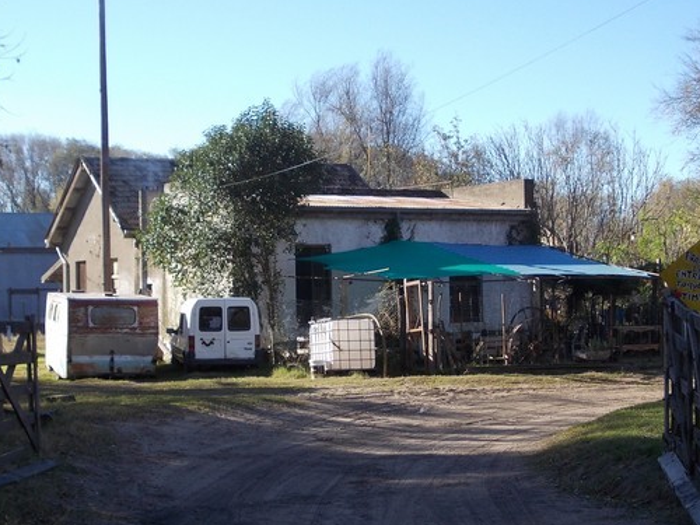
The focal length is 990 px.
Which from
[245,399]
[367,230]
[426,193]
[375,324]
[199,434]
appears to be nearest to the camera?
[199,434]

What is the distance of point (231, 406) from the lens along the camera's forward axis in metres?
15.3

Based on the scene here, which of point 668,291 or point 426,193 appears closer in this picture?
point 668,291

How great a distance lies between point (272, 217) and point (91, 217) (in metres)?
11.3

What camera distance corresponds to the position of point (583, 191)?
40498 mm

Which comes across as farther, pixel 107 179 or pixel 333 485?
pixel 107 179

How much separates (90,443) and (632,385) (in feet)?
42.7

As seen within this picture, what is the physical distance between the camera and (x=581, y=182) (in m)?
40.7

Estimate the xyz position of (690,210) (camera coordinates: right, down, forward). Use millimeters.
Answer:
(12113, -1828, 35953)

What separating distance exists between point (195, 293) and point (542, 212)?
16.8 m

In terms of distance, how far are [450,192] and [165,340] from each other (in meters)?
12.7

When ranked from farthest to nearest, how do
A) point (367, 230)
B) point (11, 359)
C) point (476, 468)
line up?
1. point (367, 230)
2. point (476, 468)
3. point (11, 359)

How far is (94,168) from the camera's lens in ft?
108

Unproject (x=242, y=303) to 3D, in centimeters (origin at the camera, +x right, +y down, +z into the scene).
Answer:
(-265, 100, 2437)

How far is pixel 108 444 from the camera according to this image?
1102 centimetres

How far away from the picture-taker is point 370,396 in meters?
18.1

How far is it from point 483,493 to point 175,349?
1766 cm

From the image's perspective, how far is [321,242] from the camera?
1066 inches

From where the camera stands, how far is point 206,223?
86.3 ft

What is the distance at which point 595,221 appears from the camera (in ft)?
136

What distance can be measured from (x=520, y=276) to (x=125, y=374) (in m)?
9.57

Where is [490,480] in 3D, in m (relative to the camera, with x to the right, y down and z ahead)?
(1.44, 2.23, 10.11)

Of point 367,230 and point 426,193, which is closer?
point 367,230
